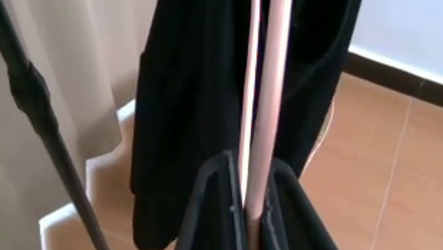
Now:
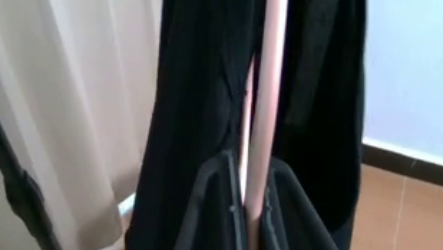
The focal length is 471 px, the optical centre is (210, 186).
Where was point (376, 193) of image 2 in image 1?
[379, 112]
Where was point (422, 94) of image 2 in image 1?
[442, 8]
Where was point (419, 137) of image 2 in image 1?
[432, 55]
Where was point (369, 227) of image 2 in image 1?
[370, 147]
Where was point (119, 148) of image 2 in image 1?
[120, 51]
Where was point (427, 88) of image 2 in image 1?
out of view
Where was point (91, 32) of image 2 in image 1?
out of view
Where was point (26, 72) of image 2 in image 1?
out of view
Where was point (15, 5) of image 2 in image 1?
out of view
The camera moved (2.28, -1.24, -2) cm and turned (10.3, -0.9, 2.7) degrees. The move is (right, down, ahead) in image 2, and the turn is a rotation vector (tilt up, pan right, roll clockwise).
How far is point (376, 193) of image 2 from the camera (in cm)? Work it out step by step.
Match in image 1: (379, 112)
Lens distortion: small
With the camera's turn undone = (379, 112) rotated by (-10.3, 0.9, -2.7) degrees = (383, 189)
Disparity in x = 383 - 376 = 7 px, too small to triangulate
Depth ~ 156.4 cm
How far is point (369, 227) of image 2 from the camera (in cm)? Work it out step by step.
Match in image 1: (370, 147)
Lens distortion: small
With the camera's turn undone = (370, 147) rotated by (-10.3, 0.9, -2.7) degrees = (378, 224)
Disparity in x = 378 - 369 = 9 px, too small to triangulate
Depth ~ 148.3 cm
